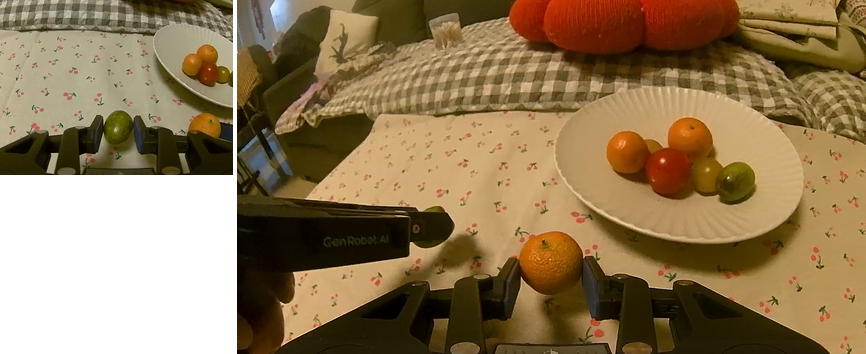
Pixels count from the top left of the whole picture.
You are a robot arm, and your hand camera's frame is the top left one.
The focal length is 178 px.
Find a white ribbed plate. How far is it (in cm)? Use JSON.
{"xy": [175, 36], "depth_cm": 31.8}
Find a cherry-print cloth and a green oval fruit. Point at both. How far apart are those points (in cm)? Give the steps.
Cherry-print cloth: at (49, 72), depth ≈ 25.5 cm
Green oval fruit: at (117, 127), depth ≈ 14.8 cm
Difference in the image plane ≈ 11.6 cm
Depth difference = 25.5 - 14.8 = 10.7 cm
Straight-line distance = √(difference in the image plane² + depth difference²) = √(11.6² + 10.7²) = 15.8 cm
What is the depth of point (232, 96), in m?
0.235
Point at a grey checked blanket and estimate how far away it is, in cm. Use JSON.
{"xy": [49, 0], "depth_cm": 32.1}
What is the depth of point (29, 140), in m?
0.087
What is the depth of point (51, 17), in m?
0.317
